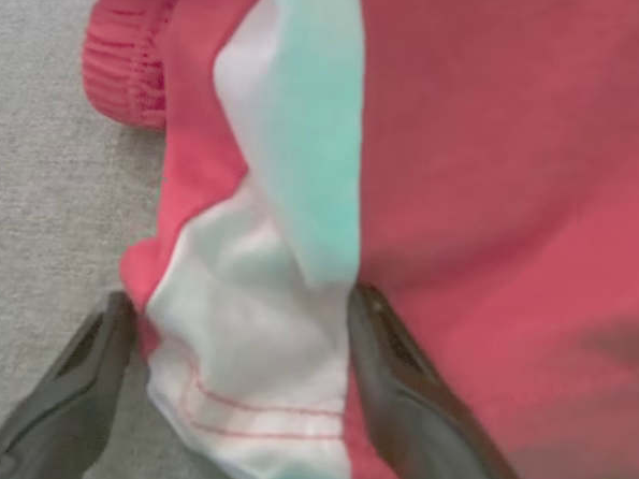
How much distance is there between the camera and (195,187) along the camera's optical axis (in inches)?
3.95

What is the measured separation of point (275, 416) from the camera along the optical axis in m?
0.089

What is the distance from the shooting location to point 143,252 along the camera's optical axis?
0.320ft

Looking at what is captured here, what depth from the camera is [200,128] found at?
0.344 ft

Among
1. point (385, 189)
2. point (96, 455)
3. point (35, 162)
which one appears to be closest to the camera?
point (96, 455)

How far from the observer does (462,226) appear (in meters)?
0.102

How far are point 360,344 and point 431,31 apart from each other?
0.181 feet

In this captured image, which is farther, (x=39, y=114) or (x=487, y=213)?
(x=39, y=114)

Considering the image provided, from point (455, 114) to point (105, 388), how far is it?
3.05 inches

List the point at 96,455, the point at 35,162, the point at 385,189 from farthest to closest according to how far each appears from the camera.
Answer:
1. the point at 35,162
2. the point at 385,189
3. the point at 96,455

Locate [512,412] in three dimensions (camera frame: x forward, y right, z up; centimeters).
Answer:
(9.2, 3.1, -2.9)

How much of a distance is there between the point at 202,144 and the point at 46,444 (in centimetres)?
6.2

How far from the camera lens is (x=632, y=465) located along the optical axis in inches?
3.50

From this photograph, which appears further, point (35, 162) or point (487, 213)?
point (35, 162)

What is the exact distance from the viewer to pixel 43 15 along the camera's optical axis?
0.572 ft

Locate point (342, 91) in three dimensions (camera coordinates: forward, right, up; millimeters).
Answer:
(93, 3, 25)

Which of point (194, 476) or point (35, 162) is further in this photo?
point (35, 162)

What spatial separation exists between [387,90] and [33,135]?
0.316ft

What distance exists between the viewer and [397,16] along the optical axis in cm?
9.4

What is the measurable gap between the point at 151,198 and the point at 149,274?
0.098 ft

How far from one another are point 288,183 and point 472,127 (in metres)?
0.035

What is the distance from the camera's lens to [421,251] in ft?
0.334

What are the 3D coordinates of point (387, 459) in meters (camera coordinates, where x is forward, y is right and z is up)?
(0.083, 0.010, -0.034)
